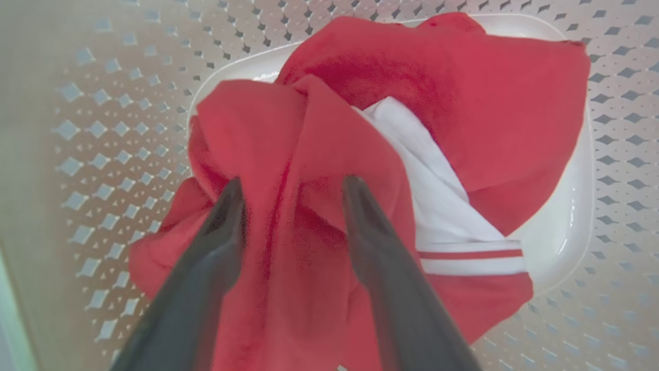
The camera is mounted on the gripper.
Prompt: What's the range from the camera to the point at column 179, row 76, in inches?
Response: approximately 6.0 inches

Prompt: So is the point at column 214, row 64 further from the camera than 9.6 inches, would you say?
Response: no

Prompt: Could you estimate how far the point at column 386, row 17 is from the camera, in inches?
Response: approximately 7.5 inches

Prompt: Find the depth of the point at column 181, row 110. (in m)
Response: approximately 0.167 meters

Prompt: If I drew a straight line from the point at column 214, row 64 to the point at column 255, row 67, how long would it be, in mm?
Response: approximately 38 millimeters

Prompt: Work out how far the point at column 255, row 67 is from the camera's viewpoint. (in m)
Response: approximately 0.205 meters

